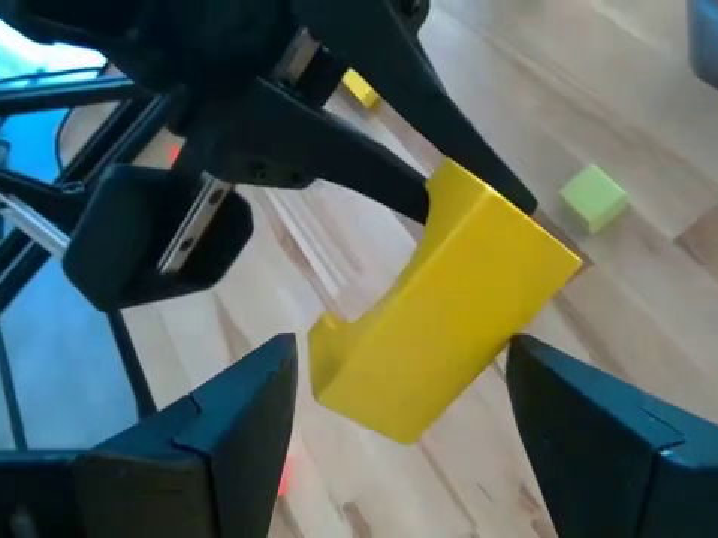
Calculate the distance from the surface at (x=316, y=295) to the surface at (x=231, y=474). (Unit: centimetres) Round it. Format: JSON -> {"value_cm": 37}
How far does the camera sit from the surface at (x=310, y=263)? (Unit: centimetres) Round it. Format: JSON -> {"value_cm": 45}
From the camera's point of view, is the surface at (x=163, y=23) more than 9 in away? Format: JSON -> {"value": false}
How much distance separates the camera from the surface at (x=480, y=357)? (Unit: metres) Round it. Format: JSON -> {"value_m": 0.11}
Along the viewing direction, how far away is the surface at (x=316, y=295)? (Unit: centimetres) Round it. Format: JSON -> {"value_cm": 44}
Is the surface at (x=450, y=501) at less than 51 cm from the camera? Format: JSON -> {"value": true}
